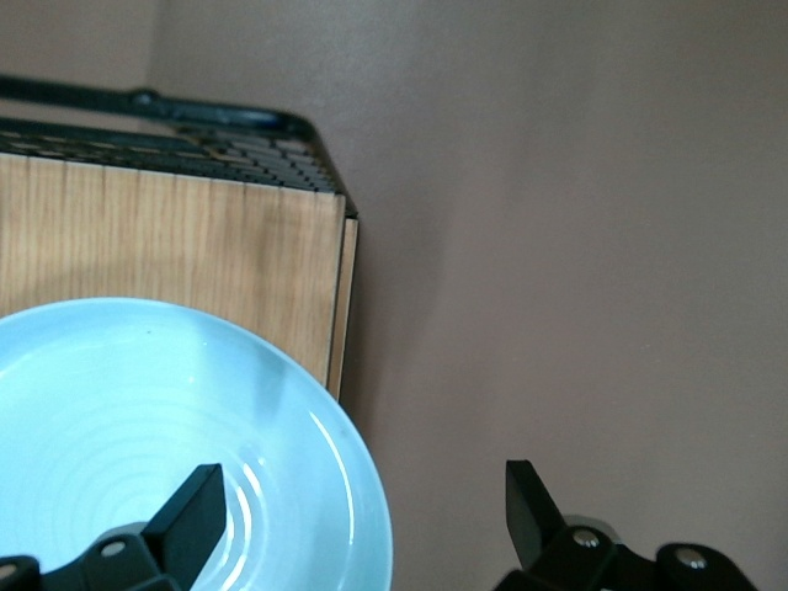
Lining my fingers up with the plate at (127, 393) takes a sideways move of 0.086 meters left.
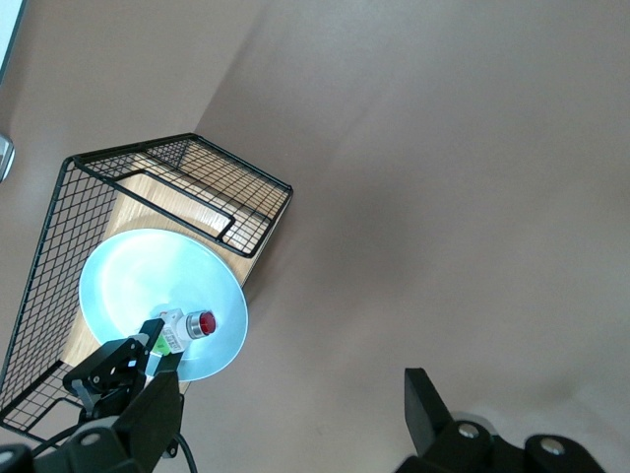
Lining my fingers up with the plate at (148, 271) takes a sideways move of 0.167 meters left.
